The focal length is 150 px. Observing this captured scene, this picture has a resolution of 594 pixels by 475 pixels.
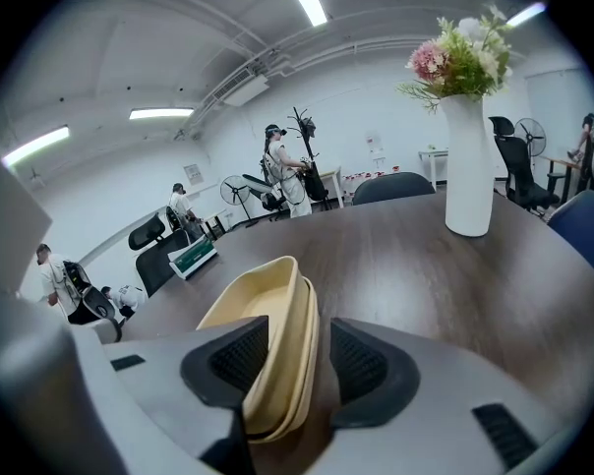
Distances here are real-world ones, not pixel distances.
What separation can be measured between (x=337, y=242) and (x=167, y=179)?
412.5cm

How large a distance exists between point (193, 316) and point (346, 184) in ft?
9.805

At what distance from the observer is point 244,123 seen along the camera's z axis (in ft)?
9.793

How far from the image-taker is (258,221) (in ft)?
12.460

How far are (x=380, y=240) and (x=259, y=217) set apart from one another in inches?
157.03

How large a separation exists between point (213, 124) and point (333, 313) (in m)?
4.909

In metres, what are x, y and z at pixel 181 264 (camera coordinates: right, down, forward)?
(-0.390, 0.086, 0.426)

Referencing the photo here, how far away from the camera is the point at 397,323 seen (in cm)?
13.0

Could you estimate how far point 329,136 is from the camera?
257.3cm

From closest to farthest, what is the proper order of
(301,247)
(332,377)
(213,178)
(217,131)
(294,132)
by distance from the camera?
(332,377) → (301,247) → (294,132) → (217,131) → (213,178)

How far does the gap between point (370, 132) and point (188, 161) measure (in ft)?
13.915

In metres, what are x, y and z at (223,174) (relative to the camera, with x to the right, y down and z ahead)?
(-2.066, -1.794, 3.823)

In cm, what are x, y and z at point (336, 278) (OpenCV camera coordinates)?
(6.4, 6.6, 22.8)

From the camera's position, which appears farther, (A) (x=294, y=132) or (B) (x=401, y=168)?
(A) (x=294, y=132)

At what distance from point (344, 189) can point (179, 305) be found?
2.992 metres

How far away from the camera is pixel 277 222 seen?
61.6 centimetres

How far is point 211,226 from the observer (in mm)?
3434

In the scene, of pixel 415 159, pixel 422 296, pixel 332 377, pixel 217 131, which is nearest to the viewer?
pixel 332 377

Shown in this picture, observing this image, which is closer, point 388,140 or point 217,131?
point 388,140

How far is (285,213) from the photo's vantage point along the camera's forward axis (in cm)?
342.7

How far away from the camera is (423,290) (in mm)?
147

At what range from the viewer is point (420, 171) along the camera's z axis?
7.178 ft

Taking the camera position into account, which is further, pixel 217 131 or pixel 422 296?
pixel 217 131
